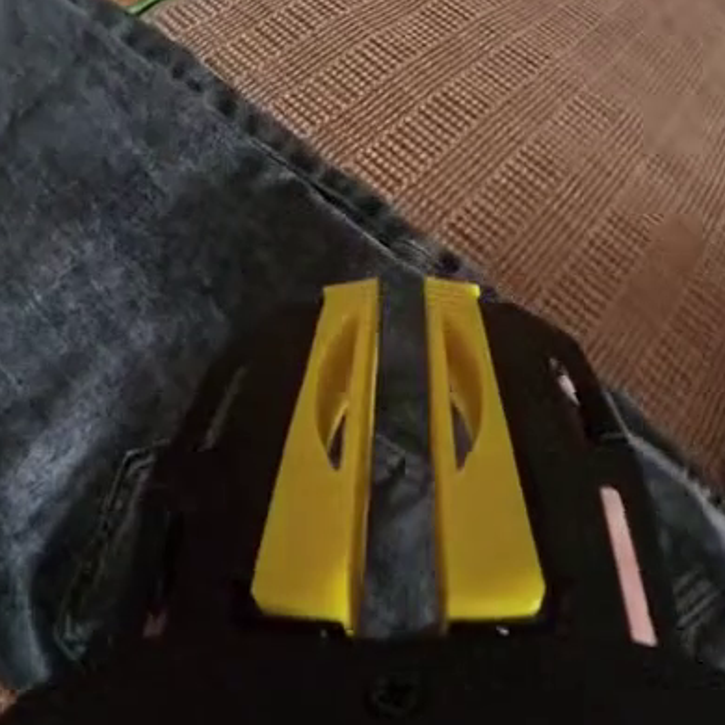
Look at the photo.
**Question:** Roughly how far is point [207, 6] from point [196, 322] in the actual scene? Roughly is fine.
**Answer:** 31 cm

**Question:** For this image, determine the depth of point [244, 131]. Roughly is fine.
**Answer:** 35 cm

**Question:** Range to point [36, 647]? Roughly is fine.
**Answer:** 26 cm

